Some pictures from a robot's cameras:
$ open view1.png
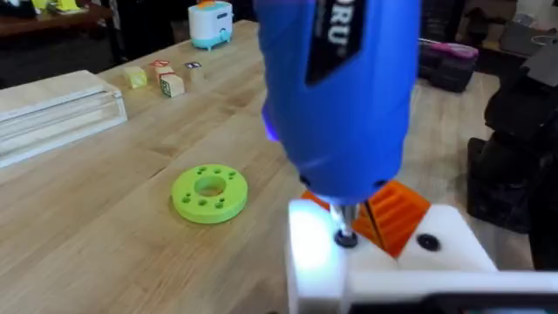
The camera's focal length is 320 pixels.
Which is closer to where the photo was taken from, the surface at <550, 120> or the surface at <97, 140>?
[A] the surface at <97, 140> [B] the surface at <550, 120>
B
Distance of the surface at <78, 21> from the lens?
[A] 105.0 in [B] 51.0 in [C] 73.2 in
B
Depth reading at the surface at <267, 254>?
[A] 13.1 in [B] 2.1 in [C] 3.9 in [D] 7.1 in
A
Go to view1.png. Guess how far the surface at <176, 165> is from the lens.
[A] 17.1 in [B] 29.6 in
A
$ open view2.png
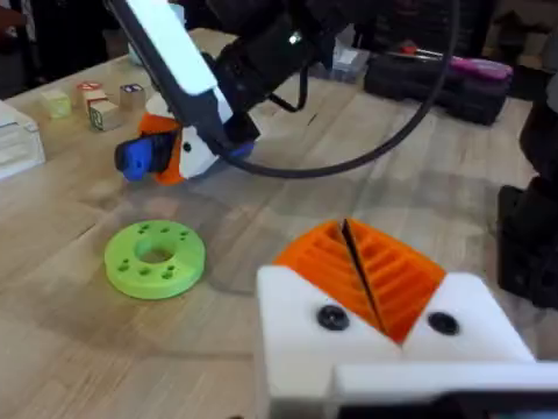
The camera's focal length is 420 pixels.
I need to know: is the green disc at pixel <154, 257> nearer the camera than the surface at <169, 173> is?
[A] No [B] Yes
B
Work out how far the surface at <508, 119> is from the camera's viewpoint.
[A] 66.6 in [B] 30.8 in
B
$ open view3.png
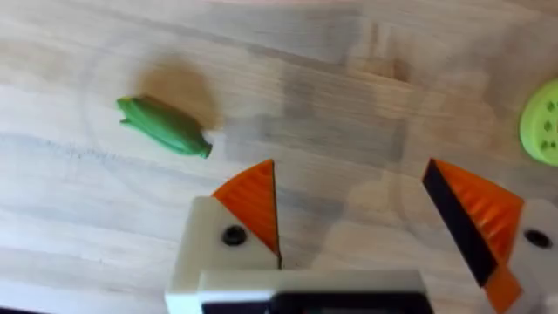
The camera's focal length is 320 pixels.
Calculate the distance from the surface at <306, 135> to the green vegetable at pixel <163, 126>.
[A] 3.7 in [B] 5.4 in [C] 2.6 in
B
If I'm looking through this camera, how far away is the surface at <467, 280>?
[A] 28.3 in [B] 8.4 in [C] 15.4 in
C
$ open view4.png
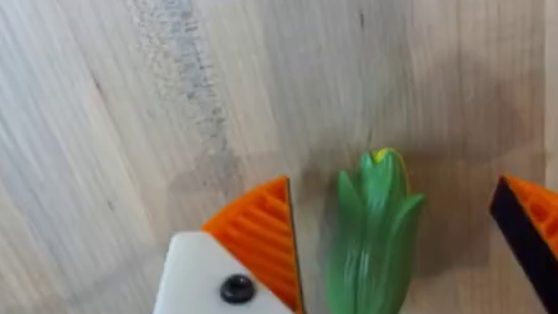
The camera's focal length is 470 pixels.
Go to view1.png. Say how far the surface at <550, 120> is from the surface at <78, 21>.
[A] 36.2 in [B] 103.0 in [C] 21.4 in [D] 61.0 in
D
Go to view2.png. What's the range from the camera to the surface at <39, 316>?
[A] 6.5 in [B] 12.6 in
B
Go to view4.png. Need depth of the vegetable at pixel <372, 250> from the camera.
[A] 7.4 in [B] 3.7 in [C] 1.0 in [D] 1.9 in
A
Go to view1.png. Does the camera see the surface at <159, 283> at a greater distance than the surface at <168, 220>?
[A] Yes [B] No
B
